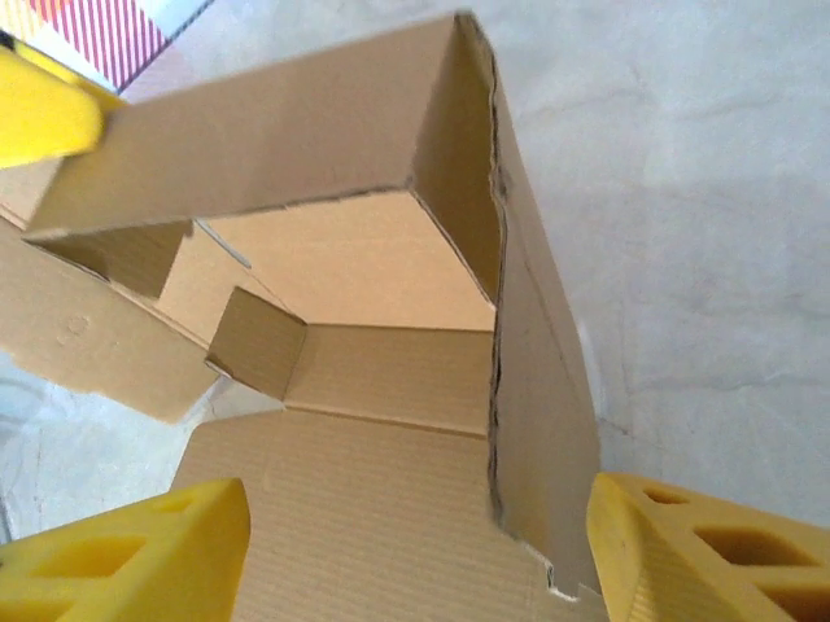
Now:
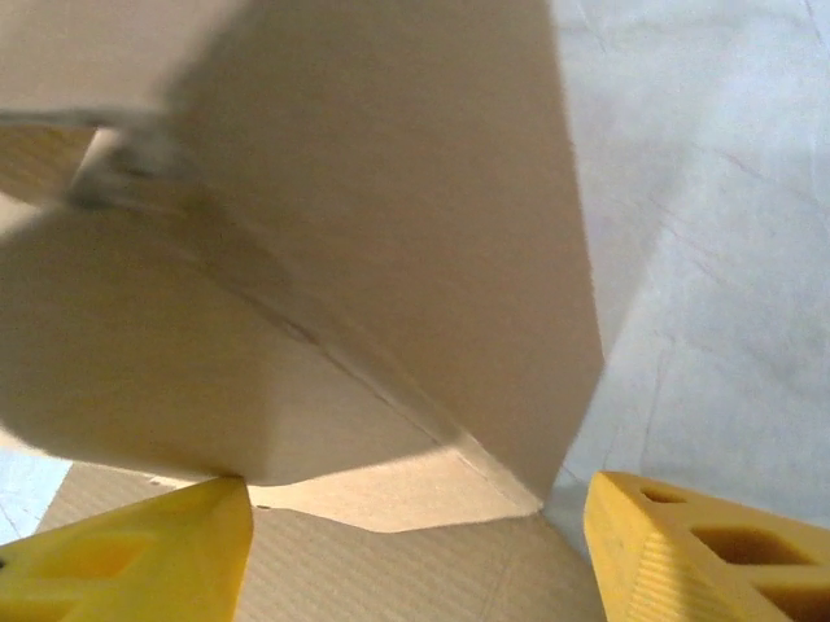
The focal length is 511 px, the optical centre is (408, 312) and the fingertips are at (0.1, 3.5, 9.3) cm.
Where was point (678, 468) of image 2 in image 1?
[649, 383]
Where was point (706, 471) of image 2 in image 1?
[667, 379]
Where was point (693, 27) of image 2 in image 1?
[578, 106]
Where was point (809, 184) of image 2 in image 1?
[677, 188]
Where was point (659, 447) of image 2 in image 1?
[633, 374]
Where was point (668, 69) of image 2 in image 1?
[568, 134]
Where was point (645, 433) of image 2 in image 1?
[621, 369]
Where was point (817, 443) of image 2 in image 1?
[731, 340]
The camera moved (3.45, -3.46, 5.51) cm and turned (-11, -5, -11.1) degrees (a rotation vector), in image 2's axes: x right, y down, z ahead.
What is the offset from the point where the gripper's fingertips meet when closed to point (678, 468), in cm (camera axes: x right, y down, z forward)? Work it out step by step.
Match in image 1: (649, 383)
Lens distortion: small
Corrected for the turn = (649, 383) rotated by (11, 5, 11.1) degrees = (692, 337)
Disparity in y = 337 - 468 = -131 px
Pixels from centre = 337 - 312 = 25 px
Depth = (focal length * move down - pixels from centre * move ahead) / disparity = (511 * (-3.46) - 25 * 5.51) / (-131) = (-1768.06 - 137.75) / (-131) = -1905.81 / (-131) = 14.5 cm
Right of the camera = (x - centre x) * depth / focal length = (678 - 408) * 14.5 / 511 = 7.7 cm
Down from the camera = (y - centre y) * depth / focal length = (468 - 312) * 14.5 / 511 = 4.4 cm
Offset = (right, down, depth) - fingertips = (7.7, 4.4, 14.5) - (0.1, 3.5, 9.3) = (7.6, 0.9, 5.2) cm
Between the fingers? no
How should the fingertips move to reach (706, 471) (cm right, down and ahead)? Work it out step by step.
Match in image 1: (667, 379)
Lens distortion: small
Corrected for the turn = (667, 379) rotated by (11, 5, 11.1) degrees = (712, 336)
Disparity in y = 336 - 471 = -135 px
Pixels from centre = 336 - 312 = 24 px
Depth = (focal length * move down - pixels from centre * move ahead) / disparity = (511 * (-3.46) - 24 * 5.51) / (-135) = (-1768.06 - 132.24) / (-135) = -1900.3 / (-135) = 14.1 cm
Right of the camera = (x - centre x) * depth / focal length = (706 - 408) * 14.1 / 511 = 8.2 cm
Down from the camera = (y - centre y) * depth / focal length = (471 - 312) * 14.1 / 511 = 4.4 cm
Offset = (right, down, depth) - fingertips = (8.2, 4.4, 14.1) - (0.1, 3.5, 9.3) = (8.1, 0.9, 4.8) cm
Between the fingers? no
